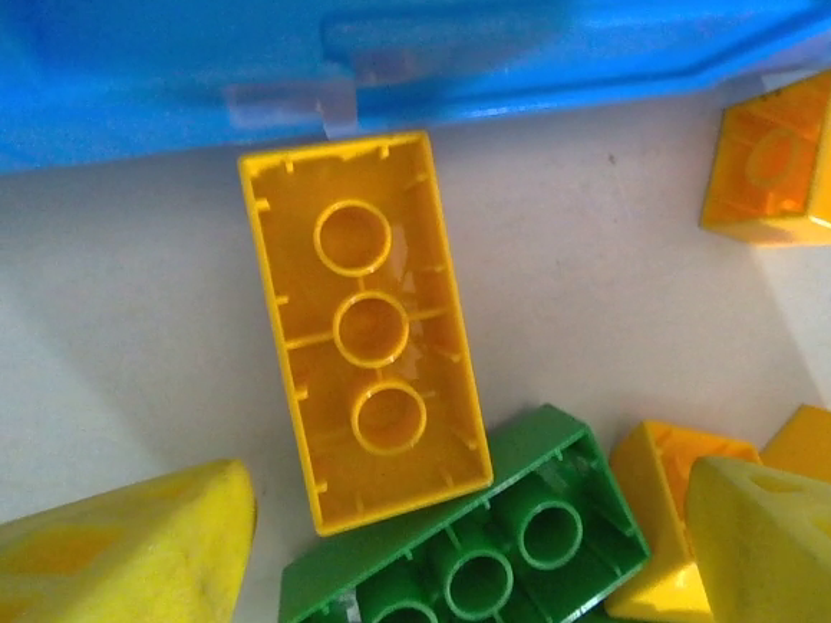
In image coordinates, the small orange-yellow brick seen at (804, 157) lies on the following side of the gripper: right.
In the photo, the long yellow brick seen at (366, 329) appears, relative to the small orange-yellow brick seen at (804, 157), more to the left.
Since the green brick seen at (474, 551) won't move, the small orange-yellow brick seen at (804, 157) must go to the left in the image to meet it.
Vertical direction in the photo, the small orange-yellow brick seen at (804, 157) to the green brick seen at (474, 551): down.
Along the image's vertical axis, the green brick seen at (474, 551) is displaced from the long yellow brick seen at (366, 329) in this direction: down.
